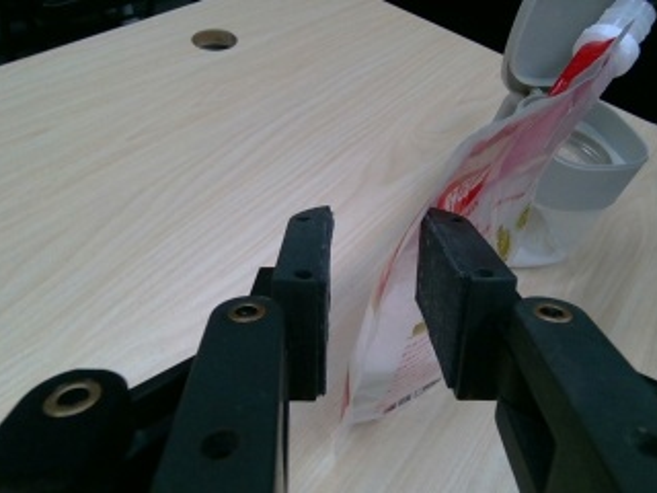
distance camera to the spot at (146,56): 46.3 centimetres.
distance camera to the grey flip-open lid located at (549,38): 27.4 centimetres.
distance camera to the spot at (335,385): 26.2 centimetres.
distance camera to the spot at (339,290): 30.3 centimetres.
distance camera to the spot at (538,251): 32.0 centimetres.
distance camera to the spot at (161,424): 6.8 centimetres.
